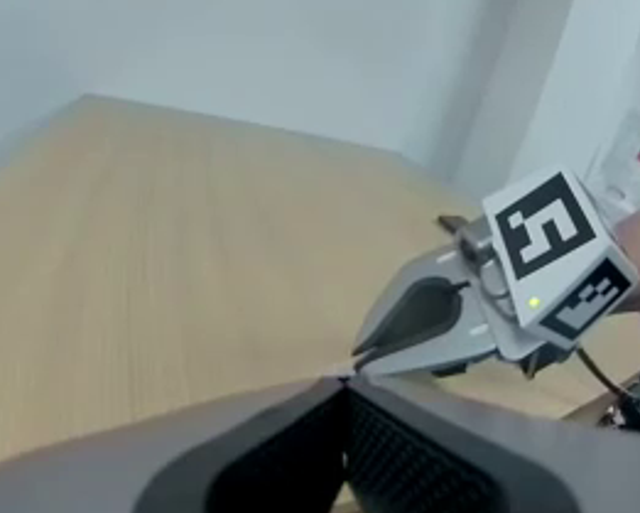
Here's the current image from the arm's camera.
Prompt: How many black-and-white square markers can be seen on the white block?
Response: Two markers.

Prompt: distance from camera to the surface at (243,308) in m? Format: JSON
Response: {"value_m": 0.334}

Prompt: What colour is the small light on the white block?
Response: The small light is yellow-green.

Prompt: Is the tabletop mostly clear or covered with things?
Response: The tabletop is mostly clear.

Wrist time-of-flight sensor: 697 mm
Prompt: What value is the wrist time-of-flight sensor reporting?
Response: 697 mm

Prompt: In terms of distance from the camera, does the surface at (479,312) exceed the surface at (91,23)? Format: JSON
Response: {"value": false}

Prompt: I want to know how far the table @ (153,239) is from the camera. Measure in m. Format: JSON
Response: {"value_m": 0.377}

